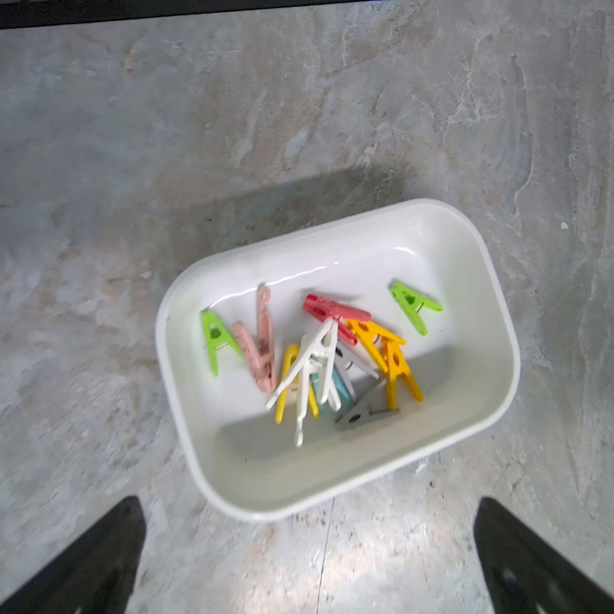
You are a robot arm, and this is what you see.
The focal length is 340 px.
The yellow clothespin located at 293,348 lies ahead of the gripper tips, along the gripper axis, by 18.0cm.
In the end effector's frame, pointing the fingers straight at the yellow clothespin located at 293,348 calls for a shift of 1.3cm to the left and 6.5cm down.
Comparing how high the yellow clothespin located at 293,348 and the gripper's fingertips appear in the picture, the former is higher.
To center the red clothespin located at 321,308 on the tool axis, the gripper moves 1.0cm to the right and 3.9cm down.
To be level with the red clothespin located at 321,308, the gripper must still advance 19.8cm.
